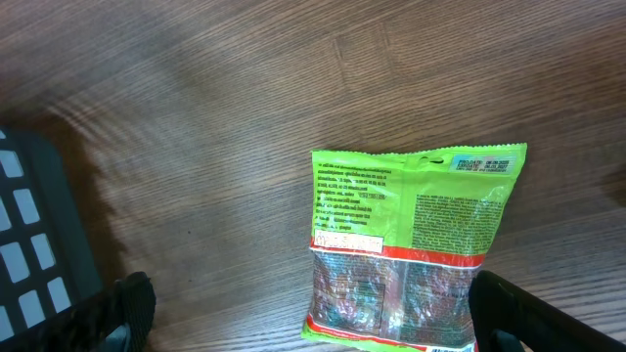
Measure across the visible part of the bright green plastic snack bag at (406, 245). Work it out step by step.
Physical size ≈ 12.6 cm
Endpoints: (310, 241), (488, 249)
Size in pixels = √((488 − 310)² + (249 − 241)²) = 178 px
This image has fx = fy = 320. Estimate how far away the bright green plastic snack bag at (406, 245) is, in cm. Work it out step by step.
Depth = focal length × physical size / size in pixels = 320 × 12.6 / 178 = 22.7 cm
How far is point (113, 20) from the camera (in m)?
0.26
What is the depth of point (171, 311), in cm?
29.0
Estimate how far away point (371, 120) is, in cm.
24.5
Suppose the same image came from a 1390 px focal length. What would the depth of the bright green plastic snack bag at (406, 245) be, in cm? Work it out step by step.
Depth = focal length × physical size / size in pixels = 1390 × 12.6 / 178 = 98.4 cm
